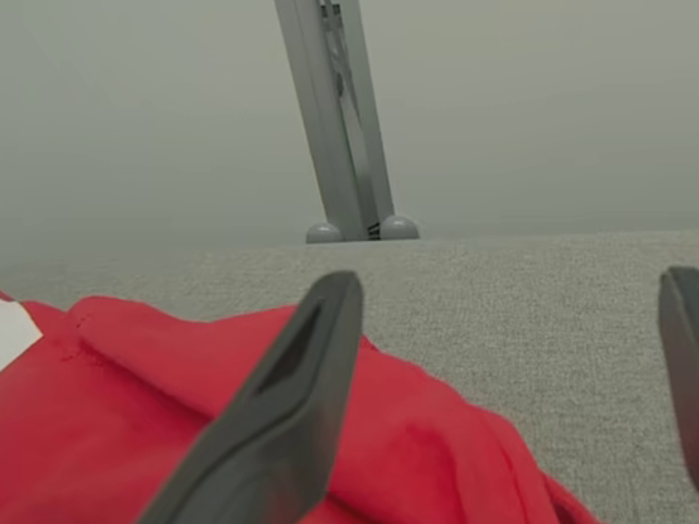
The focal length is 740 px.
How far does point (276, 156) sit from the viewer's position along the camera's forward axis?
750 mm

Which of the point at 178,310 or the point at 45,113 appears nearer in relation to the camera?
the point at 178,310

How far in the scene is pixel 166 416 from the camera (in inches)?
8.14

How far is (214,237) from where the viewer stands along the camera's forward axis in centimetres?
81.8

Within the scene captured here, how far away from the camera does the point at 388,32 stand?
0.664 m

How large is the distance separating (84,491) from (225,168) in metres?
0.624

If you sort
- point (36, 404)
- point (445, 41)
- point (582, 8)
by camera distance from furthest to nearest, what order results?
point (445, 41) → point (582, 8) → point (36, 404)

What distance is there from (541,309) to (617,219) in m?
0.386

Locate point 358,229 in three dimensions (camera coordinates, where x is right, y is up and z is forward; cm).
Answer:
(0.9, 3.3, 77.6)

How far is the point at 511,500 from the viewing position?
0.140 meters

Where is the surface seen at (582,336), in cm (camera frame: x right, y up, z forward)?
(10.4, -3.4, 32.1)

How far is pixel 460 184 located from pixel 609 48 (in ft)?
0.647

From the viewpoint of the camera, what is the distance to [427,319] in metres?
0.356

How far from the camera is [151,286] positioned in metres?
0.444

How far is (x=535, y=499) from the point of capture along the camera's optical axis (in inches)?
5.56

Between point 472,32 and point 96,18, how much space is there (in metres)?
0.347

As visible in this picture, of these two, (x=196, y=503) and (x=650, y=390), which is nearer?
(x=196, y=503)

